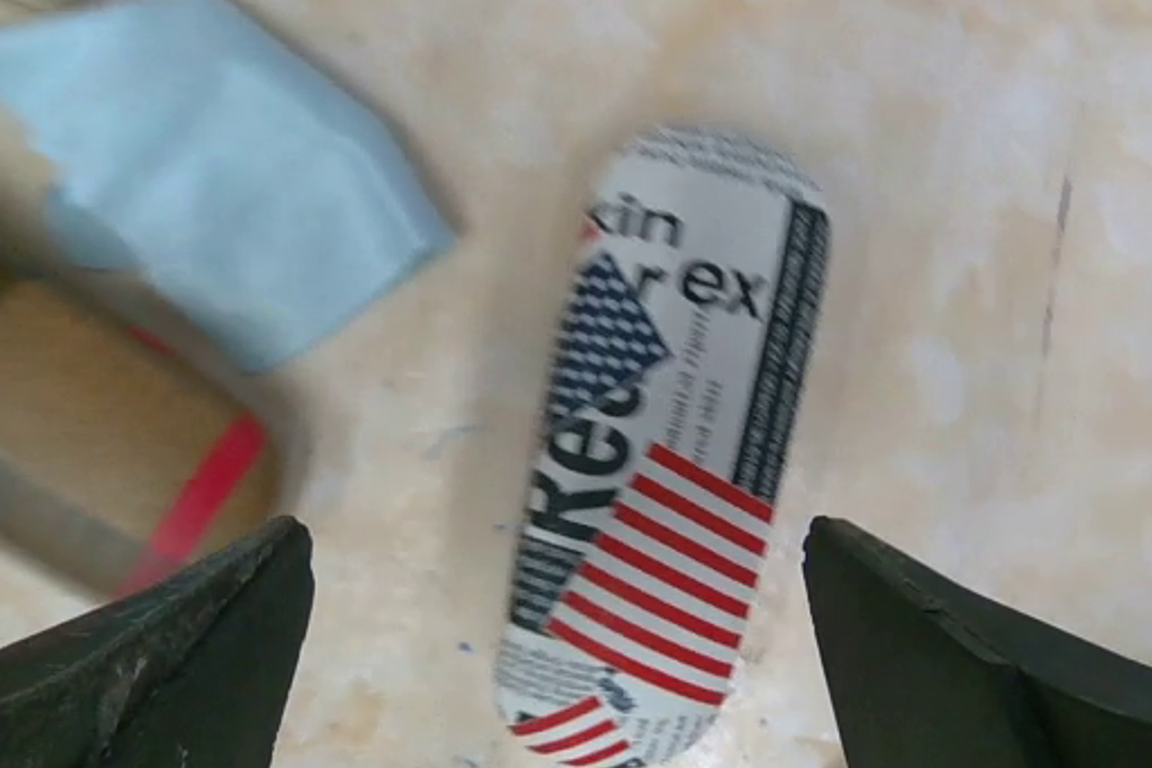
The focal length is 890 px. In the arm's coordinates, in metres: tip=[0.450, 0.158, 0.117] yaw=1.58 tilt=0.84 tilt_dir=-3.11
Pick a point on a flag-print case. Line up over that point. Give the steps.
Flag-print case: pixel (685, 341)
Where the gripper would land: (572, 495)
Offset right in the picture ≈ 0.025 m
Offset up in the picture ≈ 0.035 m
Picture right, in the arm's axes = (cos(yaw), sin(yaw)) = (cos(1.58), sin(1.58)) = (-0.009, 1.000)
Picture up, in the arm's axes = (-sin(yaw), cos(yaw)) = (-1.000, -0.009)
Move = offset right × picture right + offset up × picture up = 0.025 × (-0.009, 1.000) + 0.035 × (-1.000, -0.009) = (-0.035, 0.025) m
Goal = tip + move = (0.450, 0.158) + (-0.035, 0.025) = (0.415, 0.183) m
Distance to move = √((-0.035)² + 0.025²) = 0.043 m
Already lined up (within 0.02 m)? 0.043 ≥ 0.02, so no
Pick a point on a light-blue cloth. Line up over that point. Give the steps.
Light-blue cloth: pixel (223, 172)
Where the gripper would land: (572, 495)
Offset right in the picture ≈ -0.090 m
Offset up in the picture ≈ 0.079 m
Picture right, in the arm's axes = (cos(yaw), sin(yaw)) = (cos(1.58), sin(1.58)) = (-0.009, 1.000)
Picture up, in the arm's axes = (-sin(yaw), cos(yaw)) = (-1.000, -0.009)
Move = offset right × picture right + offset up × picture up = -0.090 × (-0.009, 1.000) + 0.079 × (-1.000, -0.009) = (-0.078, -0.091) m
Goal = tip + move = (0.450, 0.158) + (-0.078, -0.091) = (0.372, 0.067) m
Distance to move = √((-0.078)² + (-0.091)²) = 0.120 m
Already lined up (within 0.02 m)? 0.120 ≥ 0.02, so no
